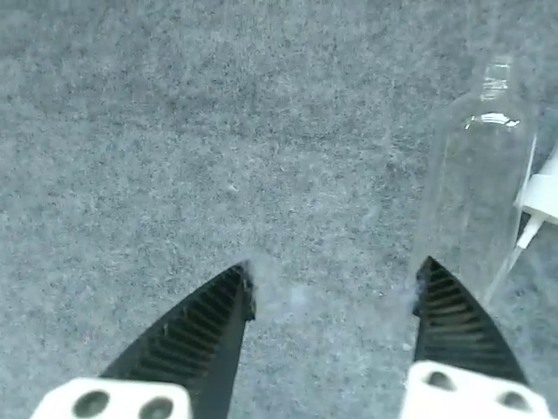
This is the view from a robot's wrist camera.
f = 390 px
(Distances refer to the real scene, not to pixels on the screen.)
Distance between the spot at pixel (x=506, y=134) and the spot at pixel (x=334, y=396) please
16.5 centimeters
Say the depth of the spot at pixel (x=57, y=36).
23.2 centimeters
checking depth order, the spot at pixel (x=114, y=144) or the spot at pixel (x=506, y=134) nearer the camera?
the spot at pixel (x=506, y=134)
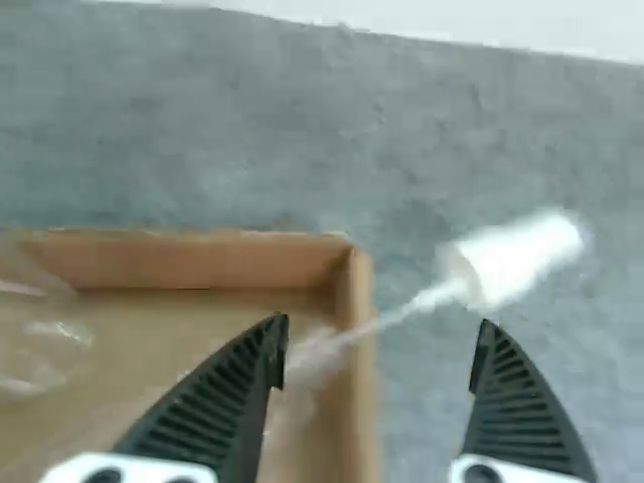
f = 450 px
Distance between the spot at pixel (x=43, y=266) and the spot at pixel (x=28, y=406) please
5.2 centimeters
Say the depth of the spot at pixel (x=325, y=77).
23.8 centimeters
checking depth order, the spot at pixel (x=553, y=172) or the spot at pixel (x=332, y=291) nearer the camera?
the spot at pixel (x=332, y=291)
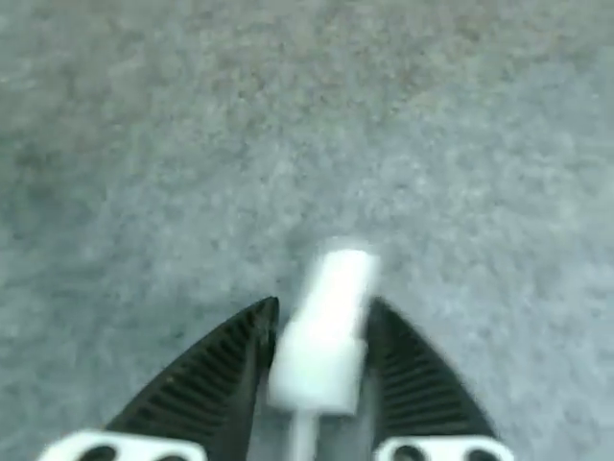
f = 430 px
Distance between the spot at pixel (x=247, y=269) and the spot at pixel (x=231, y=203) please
2.2 centimeters
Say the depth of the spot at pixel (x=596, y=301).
12.4 centimeters
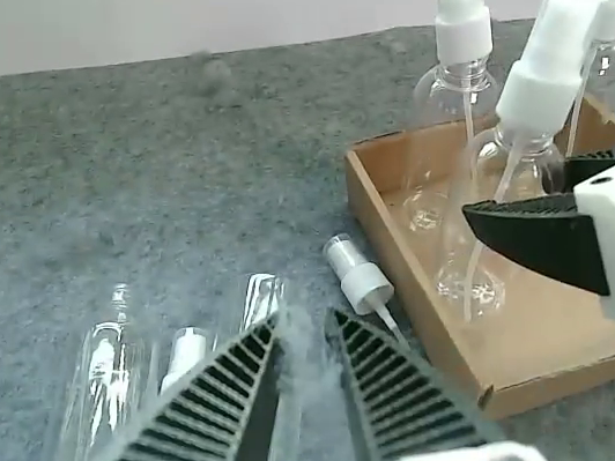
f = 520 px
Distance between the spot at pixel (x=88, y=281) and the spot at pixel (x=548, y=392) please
23.8 centimeters
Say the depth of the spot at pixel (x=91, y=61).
43.5 centimeters
